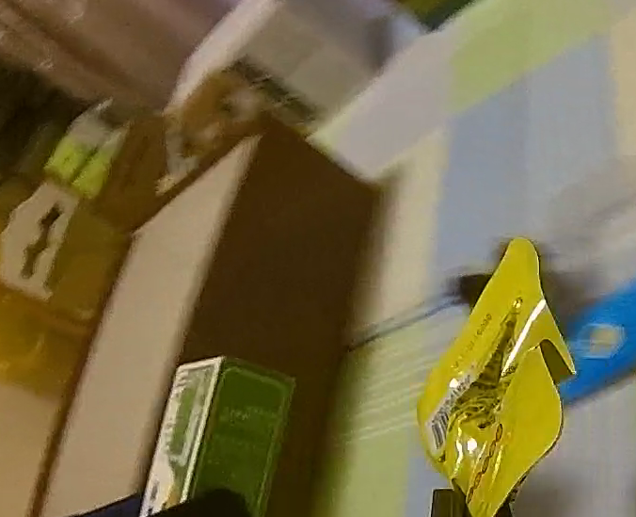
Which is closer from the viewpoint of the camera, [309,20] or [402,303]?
[402,303]

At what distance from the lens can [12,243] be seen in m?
1.62

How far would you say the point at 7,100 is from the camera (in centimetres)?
201.3

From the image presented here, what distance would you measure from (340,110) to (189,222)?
0.658 ft

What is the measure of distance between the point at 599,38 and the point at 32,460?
1.75 m

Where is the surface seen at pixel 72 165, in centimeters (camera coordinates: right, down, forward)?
(-59.8, -23.1, 163.1)

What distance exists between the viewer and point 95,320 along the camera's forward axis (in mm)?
633

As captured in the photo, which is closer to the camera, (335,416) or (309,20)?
(335,416)

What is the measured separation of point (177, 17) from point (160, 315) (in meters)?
1.37

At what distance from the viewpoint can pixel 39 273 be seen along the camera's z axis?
1619mm

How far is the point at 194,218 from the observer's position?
641mm

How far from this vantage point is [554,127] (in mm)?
433

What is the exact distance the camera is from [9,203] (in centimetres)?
185.3

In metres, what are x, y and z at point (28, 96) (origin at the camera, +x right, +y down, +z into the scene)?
(-0.924, -0.516, 2.056)

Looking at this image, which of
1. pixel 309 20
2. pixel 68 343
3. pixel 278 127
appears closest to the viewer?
pixel 278 127

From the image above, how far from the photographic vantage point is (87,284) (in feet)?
4.71

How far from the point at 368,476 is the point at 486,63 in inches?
13.19

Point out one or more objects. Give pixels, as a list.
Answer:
- yellow snack packet (494, 406)
